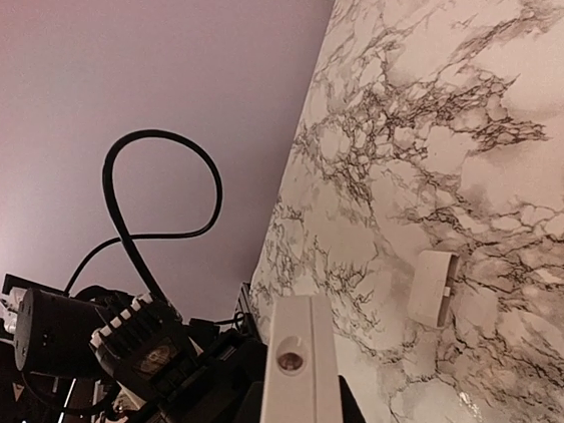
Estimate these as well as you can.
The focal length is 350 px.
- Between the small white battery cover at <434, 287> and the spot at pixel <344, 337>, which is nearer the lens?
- The small white battery cover at <434, 287>.
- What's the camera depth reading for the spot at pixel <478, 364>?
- Approximately 17.8 centimetres.
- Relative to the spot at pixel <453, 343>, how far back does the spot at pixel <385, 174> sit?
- It's 13.6 centimetres farther away.
